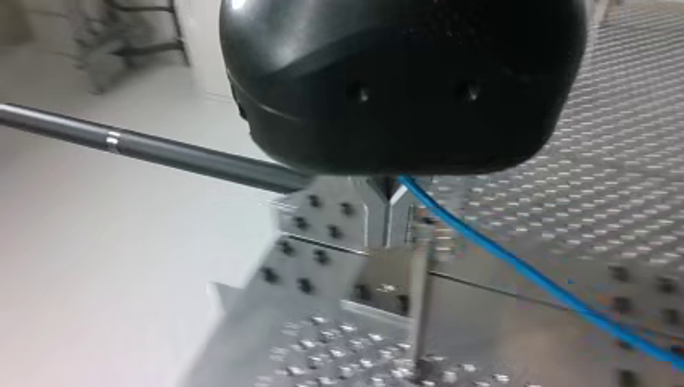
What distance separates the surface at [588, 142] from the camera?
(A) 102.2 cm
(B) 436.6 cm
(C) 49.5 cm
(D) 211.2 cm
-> (C) 49.5 cm
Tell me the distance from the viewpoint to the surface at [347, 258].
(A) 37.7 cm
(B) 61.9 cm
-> (A) 37.7 cm
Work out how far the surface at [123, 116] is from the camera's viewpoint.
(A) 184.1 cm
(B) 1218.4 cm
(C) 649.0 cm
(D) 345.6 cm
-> (A) 184.1 cm
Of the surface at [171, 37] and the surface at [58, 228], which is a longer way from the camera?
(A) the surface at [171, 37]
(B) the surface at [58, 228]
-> (A) the surface at [171, 37]
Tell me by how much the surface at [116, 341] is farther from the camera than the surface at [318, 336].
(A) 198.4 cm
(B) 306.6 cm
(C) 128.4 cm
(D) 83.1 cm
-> (D) 83.1 cm
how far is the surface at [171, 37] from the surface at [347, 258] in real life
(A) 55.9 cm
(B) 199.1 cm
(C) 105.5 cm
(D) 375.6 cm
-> (B) 199.1 cm
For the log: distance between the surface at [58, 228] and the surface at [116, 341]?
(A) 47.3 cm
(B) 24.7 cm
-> (A) 47.3 cm
